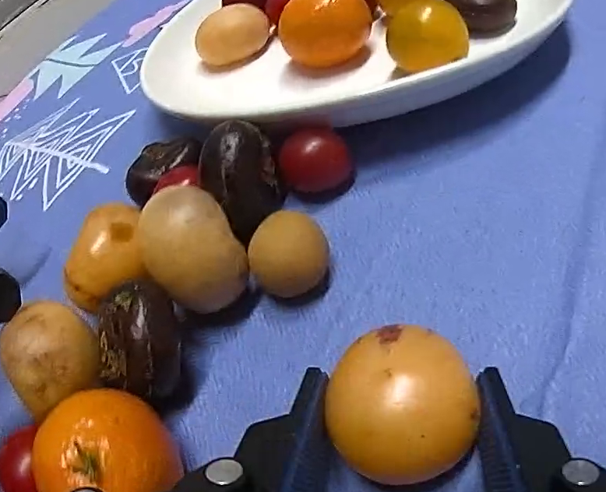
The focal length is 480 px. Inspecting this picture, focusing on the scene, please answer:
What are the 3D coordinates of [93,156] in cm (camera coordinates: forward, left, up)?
(28.3, 13.6, 5.7)

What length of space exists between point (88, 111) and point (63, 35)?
1.16 metres

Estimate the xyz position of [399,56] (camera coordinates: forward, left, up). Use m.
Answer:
(0.201, -0.041, 0.086)

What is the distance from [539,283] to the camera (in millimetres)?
137

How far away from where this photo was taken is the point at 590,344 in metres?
0.12

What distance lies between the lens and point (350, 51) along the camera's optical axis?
226mm

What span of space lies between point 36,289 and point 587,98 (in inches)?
11.13

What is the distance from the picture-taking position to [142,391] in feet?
0.45

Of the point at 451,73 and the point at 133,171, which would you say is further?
the point at 133,171

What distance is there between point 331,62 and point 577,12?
0.524 feet

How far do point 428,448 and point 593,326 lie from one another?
6.8cm

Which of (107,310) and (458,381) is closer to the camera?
(458,381)

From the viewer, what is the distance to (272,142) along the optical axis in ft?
0.63

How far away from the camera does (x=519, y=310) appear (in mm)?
134

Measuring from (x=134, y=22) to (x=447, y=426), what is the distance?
50.1 centimetres

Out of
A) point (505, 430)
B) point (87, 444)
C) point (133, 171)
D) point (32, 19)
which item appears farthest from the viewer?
point (32, 19)

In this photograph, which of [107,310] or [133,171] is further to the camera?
[133,171]

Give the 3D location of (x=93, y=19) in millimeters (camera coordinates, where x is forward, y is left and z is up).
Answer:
(502, 269, 272)

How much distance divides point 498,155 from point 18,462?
0.21m

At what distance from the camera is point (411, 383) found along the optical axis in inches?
3.91

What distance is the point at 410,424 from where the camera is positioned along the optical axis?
0.314 feet

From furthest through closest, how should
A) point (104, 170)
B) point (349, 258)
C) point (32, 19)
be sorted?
point (32, 19) > point (104, 170) > point (349, 258)

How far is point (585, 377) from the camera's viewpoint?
11.4cm
